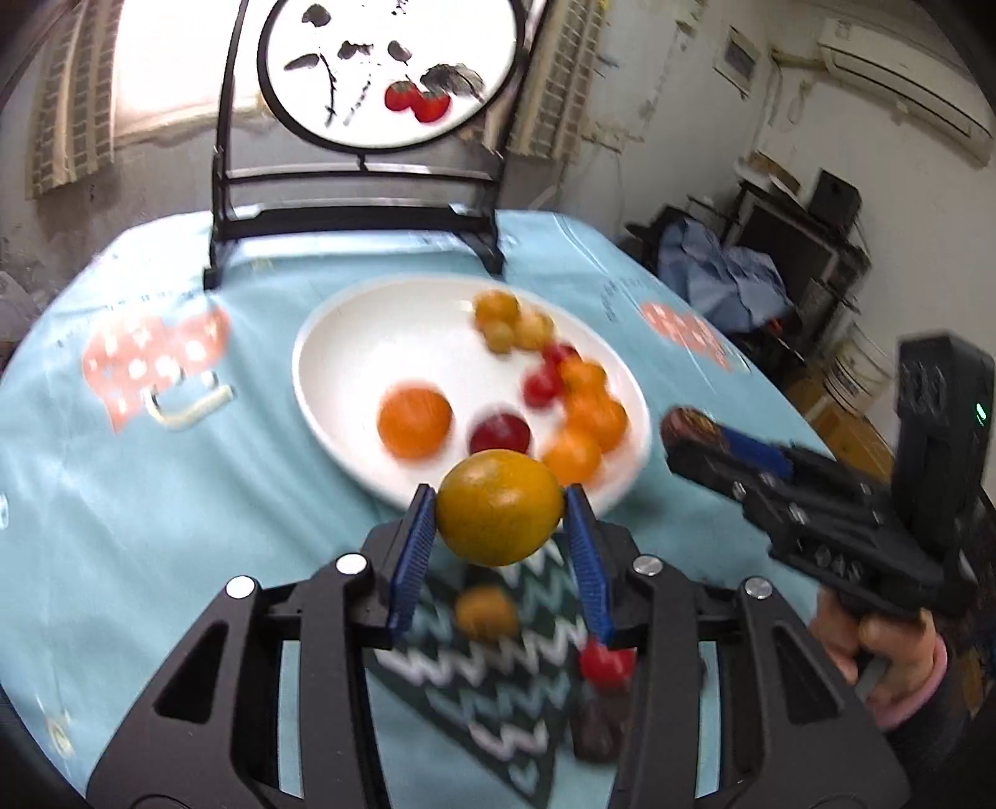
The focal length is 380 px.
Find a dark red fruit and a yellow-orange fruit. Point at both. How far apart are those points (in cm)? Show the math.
Dark red fruit: at (500, 434), depth ≈ 21.2 cm
Yellow-orange fruit: at (500, 508), depth ≈ 10.8 cm
Difference across the image ≈ 1.1 cm
Depth difference = 21.2 - 10.8 = 10.4 cm
Distance = √(difference across the image² + depth difference²) = √(1.1² + 10.4²) = 10.5 cm
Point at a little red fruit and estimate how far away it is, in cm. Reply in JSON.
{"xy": [607, 663], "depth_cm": 14.0}
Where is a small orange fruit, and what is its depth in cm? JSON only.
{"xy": [486, 613], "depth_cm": 15.3}
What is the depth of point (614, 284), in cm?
49.7
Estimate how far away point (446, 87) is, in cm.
32.2
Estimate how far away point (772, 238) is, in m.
1.114
